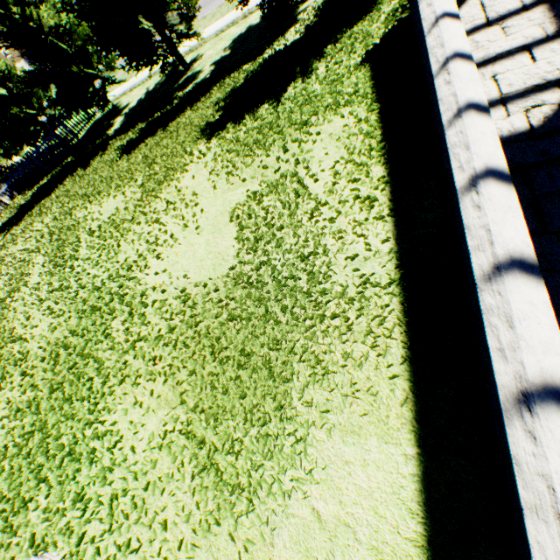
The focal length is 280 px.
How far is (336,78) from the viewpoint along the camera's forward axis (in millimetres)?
5988

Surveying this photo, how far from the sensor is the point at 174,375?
396cm

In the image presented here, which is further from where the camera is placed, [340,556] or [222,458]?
[222,458]

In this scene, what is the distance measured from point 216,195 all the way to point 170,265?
1.74 meters

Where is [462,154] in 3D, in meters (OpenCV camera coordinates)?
(1.55, -1.07, 2.38)

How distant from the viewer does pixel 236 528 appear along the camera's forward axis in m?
2.78

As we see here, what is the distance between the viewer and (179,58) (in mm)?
13328

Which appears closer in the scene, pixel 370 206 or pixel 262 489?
pixel 262 489

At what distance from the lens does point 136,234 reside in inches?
255

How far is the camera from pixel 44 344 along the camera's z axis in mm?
6129

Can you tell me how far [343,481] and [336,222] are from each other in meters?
2.99

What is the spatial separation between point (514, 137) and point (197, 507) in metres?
5.29

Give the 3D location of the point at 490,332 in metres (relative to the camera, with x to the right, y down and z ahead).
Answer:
(1.36, 0.34, 1.80)

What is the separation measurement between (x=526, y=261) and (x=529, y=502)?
138 centimetres

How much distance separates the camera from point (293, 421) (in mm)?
2957

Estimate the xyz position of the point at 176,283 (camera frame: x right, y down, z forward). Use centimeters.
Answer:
(-185, 5, 500)

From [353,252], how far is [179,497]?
354 cm

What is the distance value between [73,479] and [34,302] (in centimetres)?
534

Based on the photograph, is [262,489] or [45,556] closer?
[262,489]

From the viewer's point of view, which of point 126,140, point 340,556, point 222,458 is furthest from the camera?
point 126,140

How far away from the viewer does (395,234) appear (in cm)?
342

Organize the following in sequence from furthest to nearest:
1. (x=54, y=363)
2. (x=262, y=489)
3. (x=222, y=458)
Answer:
1. (x=54, y=363)
2. (x=222, y=458)
3. (x=262, y=489)

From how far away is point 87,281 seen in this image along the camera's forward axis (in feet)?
21.0
